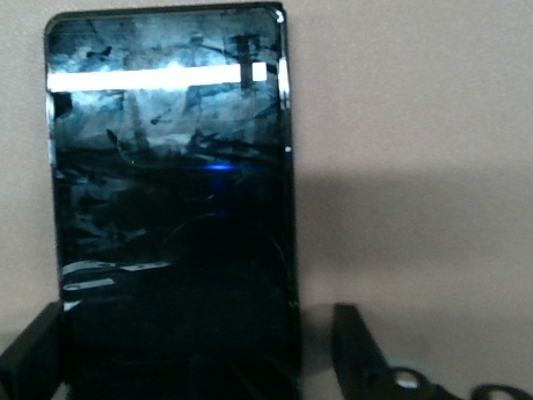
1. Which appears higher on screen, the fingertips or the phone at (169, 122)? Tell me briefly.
The phone at (169, 122) is higher in the camera image.
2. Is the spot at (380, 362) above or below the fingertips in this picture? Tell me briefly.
In the picture, the spot at (380, 362) is below the fingertips.
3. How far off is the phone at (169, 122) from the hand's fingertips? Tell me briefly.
Measured at the fingertips, my distance to the phone at (169, 122) is 7.7 centimetres.
